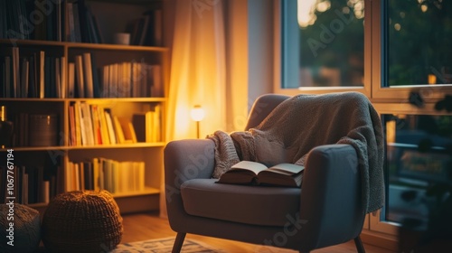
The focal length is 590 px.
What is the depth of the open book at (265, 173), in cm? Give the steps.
Opposite edges: (222, 174), (302, 179)
True size ≈ 36.3 cm
Size in the image = √((302 - 222)² + (179 - 174)²) = 80 px
Depth = focal length × true size / size in the image = 590 × 36.3 / 80 = 267.7 cm
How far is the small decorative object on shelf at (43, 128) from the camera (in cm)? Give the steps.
Opposite edges: (43, 114), (43, 146)
True size ≈ 21.3 cm
Size in the image = 146 - 114 = 32 px
Depth = focal length × true size / size in the image = 590 × 21.3 / 32 = 392.7 cm
